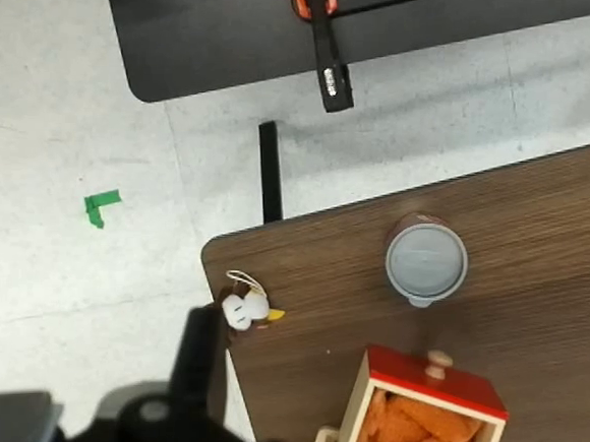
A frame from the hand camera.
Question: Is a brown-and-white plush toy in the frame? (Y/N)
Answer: Y

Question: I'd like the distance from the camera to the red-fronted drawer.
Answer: 62.5 centimetres

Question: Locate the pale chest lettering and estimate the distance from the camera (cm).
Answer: No pale chest lettering in this image

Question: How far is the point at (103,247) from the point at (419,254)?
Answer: 104.3 centimetres

